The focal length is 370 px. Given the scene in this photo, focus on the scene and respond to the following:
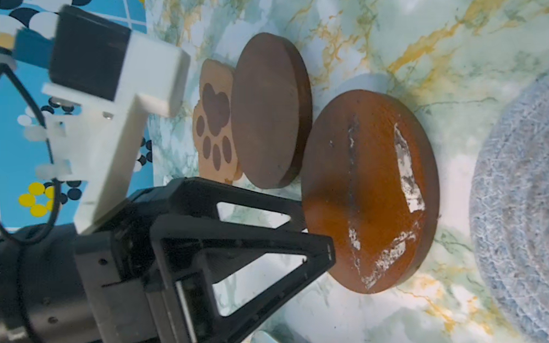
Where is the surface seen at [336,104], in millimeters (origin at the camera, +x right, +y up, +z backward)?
(38, 37, -221)

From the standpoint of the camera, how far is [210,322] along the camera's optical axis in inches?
7.01

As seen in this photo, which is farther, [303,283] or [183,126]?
[183,126]

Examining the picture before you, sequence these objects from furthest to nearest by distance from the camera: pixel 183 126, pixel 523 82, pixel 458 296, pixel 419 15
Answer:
pixel 183 126
pixel 419 15
pixel 458 296
pixel 523 82

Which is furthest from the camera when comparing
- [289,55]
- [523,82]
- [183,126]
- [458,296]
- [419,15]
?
[183,126]

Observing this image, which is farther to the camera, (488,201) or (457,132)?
(457,132)

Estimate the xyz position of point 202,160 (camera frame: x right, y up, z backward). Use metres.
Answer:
(-0.069, 0.009, -0.438)

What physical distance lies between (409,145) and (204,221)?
0.099 meters

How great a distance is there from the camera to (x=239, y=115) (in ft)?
1.117

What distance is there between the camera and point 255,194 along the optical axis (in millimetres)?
261

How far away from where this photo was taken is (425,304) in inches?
6.88

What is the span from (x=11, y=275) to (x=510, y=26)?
238 millimetres

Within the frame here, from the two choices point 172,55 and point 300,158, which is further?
point 300,158

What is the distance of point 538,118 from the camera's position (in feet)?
0.392

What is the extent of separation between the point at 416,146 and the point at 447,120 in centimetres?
1.9

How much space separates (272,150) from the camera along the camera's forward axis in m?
0.292

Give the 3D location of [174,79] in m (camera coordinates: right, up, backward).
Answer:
(-0.041, 0.038, -0.195)

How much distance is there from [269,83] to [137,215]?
0.132 m

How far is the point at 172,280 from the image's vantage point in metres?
0.165

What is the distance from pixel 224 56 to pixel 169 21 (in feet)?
0.564

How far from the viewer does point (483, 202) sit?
139mm

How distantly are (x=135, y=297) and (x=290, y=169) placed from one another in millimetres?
132

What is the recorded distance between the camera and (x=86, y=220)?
0.191 m
